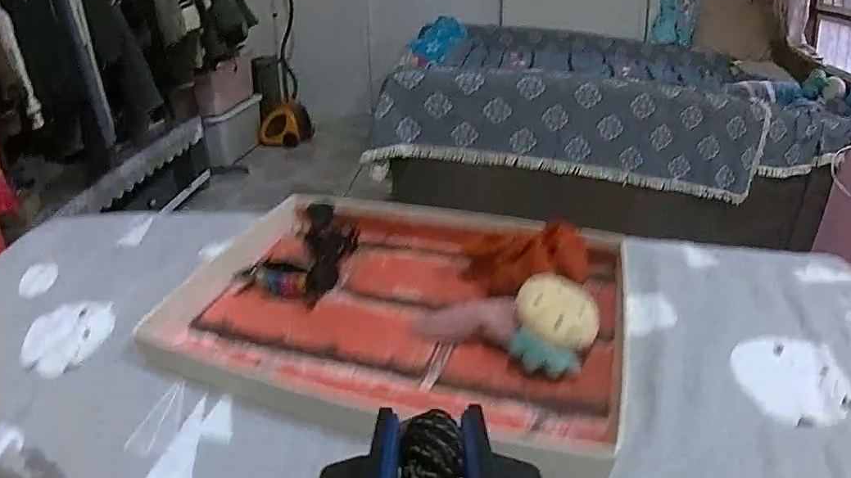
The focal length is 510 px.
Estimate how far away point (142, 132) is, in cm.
198.4
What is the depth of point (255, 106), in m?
3.008
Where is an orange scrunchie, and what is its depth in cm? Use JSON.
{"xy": [509, 259], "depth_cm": 40.4}
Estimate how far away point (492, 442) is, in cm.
25.0
